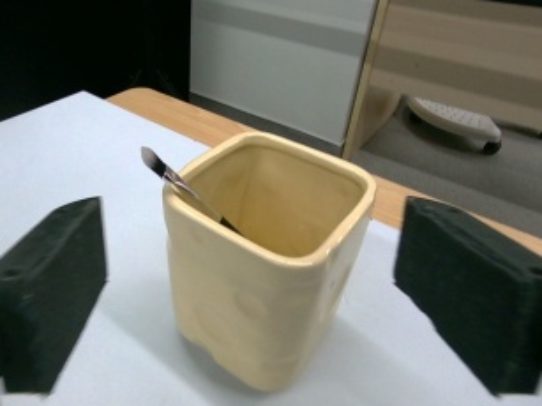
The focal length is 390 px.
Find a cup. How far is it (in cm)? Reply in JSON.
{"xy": [269, 265], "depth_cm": 14.3}
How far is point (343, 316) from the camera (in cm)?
24.8
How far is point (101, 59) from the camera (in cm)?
131.8
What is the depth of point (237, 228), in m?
0.252
